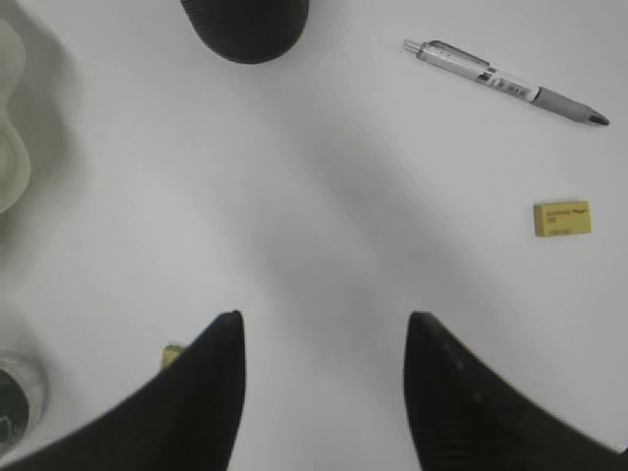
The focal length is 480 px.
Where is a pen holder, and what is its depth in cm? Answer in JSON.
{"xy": [246, 24], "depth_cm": 25.7}
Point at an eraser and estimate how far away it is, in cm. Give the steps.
Pixel: (561, 219)
Edges: (561, 202), (564, 234)
Apparent span = √((564 - 561)² + (234 - 202)²) = 32 px
Physical span ≈ 2.1 cm
Distance from the camera = focal length × physical span / apparent span = 480 × 2.1 / 32 = 31.5 cm
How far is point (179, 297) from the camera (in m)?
0.314
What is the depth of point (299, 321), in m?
0.318
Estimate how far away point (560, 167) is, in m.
0.326
